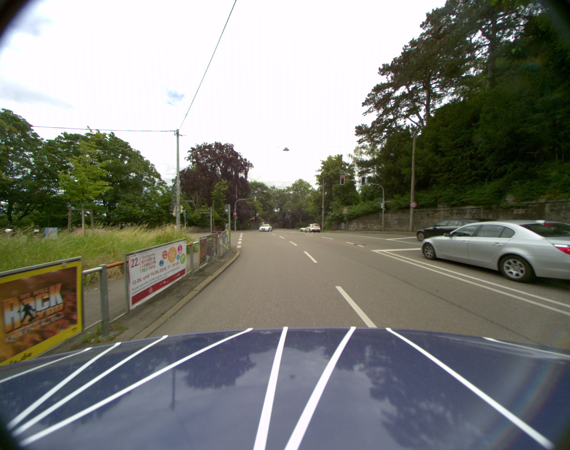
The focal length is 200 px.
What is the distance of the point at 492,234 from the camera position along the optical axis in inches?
223

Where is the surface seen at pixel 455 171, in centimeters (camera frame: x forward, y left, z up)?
(1587, -1346, 440)

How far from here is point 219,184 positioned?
36.6 meters

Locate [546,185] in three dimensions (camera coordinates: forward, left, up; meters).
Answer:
(10.80, -14.04, 2.26)

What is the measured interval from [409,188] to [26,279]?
1135 inches

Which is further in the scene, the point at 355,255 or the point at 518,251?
the point at 355,255

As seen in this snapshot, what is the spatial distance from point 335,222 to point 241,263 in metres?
27.9

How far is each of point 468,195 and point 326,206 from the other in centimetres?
2485

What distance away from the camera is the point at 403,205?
21148mm

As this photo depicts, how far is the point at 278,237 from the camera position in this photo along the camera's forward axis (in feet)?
72.0

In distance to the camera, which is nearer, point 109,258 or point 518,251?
point 518,251

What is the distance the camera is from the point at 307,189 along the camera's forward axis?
68.9 metres

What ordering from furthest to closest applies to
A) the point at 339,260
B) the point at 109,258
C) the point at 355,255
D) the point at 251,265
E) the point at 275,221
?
the point at 275,221 → the point at 355,255 → the point at 339,260 → the point at 251,265 → the point at 109,258

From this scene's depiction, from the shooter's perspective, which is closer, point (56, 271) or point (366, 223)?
point (56, 271)

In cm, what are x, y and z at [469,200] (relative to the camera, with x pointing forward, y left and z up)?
(1493, -1368, 198)

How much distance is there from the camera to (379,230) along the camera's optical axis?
2468 cm

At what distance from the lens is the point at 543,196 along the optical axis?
10738mm

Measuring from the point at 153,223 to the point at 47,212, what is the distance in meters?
11.1

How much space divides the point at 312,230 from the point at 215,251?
25882 mm

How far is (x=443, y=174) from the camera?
18328mm

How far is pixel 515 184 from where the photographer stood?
11696 millimetres

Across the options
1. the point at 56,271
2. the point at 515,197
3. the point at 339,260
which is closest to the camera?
the point at 56,271

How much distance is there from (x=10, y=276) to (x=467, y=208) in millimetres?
22936
